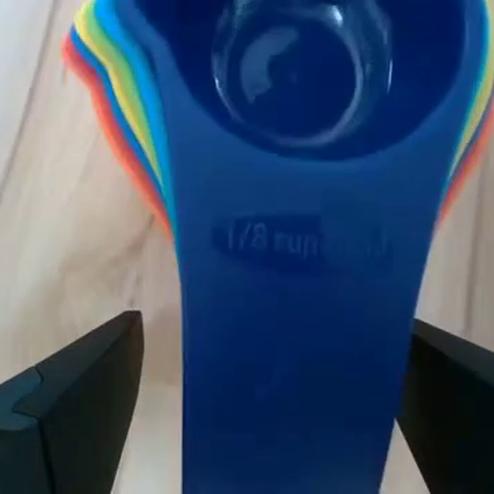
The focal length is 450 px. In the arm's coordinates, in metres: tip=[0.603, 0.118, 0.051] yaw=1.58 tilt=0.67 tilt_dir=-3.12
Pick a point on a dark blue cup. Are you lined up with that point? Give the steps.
Dark blue cup: pixel (287, 83)
Where the gripper would land, going straight down: (256, 329)
Error right in the image ≈ 0.003 m
Error up in the image ≈ 0.038 m
Image right, in the arm's axes = (cos(yaw), sin(yaw)) = (cos(1.58), sin(1.58)) = (-0.009, 1.000)
Image up, in the arm's axes = (-sin(yaw), cos(yaw)) = (-1.000, -0.009)
Move = error right * image right + error up * image up = 0.003 * (-0.009, 1.000) + 0.038 * (-1.000, -0.009) = (-0.038, 0.003) m
Target = tip + move = (0.603, 0.118) + (-0.038, 0.003) = (0.565, 0.121) m
Length of the move = sqrt((-0.038)^2 + 0.003^2) = 0.038 m
Lined up (within 0.02 m)? 0.038 >= 0.02, so no
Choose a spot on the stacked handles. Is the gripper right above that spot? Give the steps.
Stacked handles: pixel (287, 342)
Where the gripper would land, going straight down: (256, 329)
Error right in the image ≈ 0.003 m
Error up in the image ≈ -0.007 m
Image right, in the arm's axes = (cos(yaw), sin(yaw)) = (cos(1.58), sin(1.58)) = (-0.009, 1.000)
Image up, in the arm's axes = (-sin(yaw), cos(yaw)) = (-1.000, -0.009)
Move = error right * image right + error up * image up = 0.003 * (-0.009, 1.000) + (-0.007) * (-1.000, -0.009) = (0.007, 0.003) m
Target = tip + move = (0.603, 0.118) + (0.007, 0.003) = (0.610, 0.121) m
Length of the move = sqrt(0.007^2 + 0.003^2) = 0.008 m
Lined up (within 0.02 m)? 0.008 < 0.02, so yes
